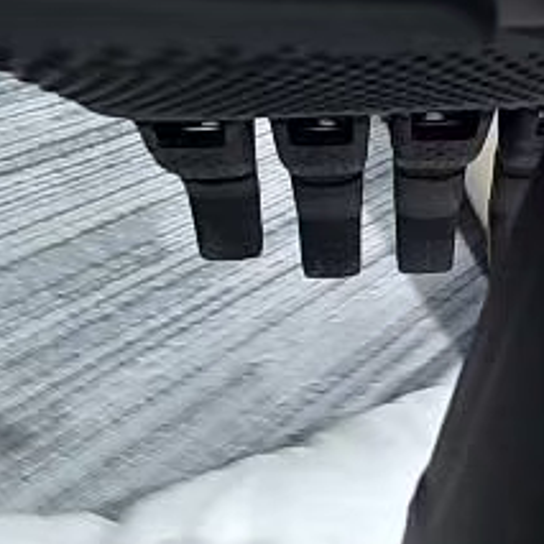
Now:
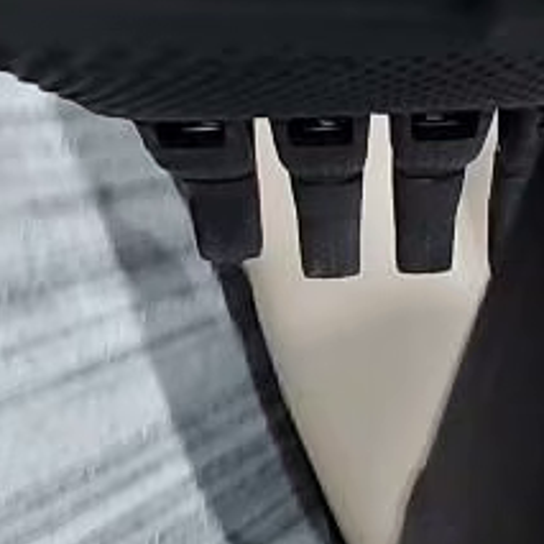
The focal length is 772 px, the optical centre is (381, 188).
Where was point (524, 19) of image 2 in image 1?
on the gripper
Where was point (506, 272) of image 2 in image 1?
on the gripper
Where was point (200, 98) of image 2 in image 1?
on the gripper
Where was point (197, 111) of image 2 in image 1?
on the gripper
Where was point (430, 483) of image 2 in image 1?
on the gripper
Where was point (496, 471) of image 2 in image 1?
on the gripper
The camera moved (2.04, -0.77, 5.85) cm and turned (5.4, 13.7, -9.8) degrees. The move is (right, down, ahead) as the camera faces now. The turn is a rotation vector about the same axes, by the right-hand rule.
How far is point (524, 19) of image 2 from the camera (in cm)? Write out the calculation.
Match in image 1: it moves with the camera, so can't triangulate
Estimated depth: about 6.9 cm
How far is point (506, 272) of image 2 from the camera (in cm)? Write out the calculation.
Match in image 1: it moves with the camera, so can't triangulate
Estimated depth: about 7.1 cm
